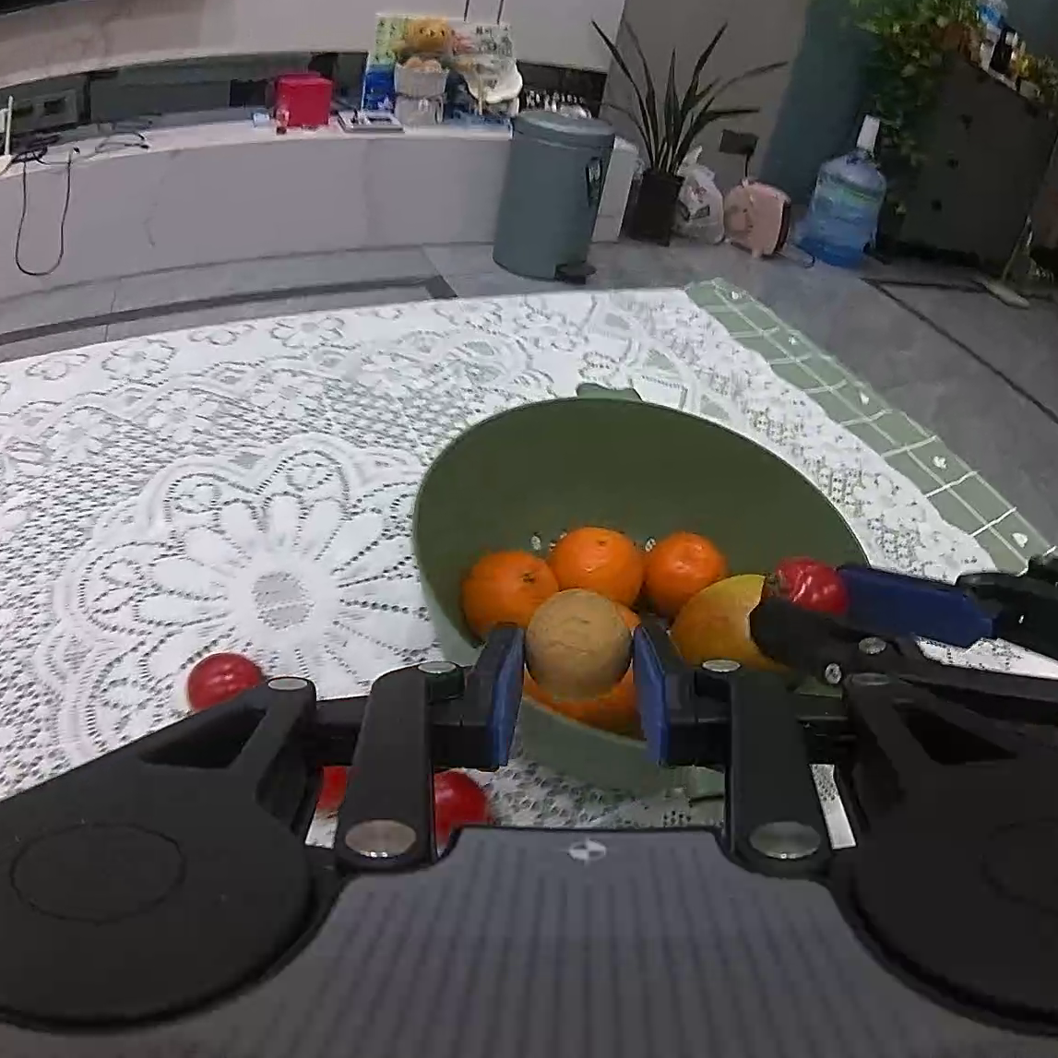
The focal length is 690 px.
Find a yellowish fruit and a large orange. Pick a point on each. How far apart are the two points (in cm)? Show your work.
Yellowish fruit: pixel (579, 639), depth ≈ 14.3 cm
Large orange: pixel (600, 560), depth ≈ 32.2 cm
Gap in the image plane ≈ 1.0 cm
Depth gap = 32.2 - 14.3 = 17.9 cm
Straight-line distance = √(gap in the image plane² + depth gap²) = √(1.0² + 17.9²) = 17.9 cm
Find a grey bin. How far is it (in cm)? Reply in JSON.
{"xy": [559, 156], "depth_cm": 150.2}
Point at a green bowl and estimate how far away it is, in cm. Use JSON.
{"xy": [533, 472], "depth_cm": 34.3}
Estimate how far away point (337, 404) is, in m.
0.437
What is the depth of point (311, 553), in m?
0.335
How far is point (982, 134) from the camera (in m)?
2.430
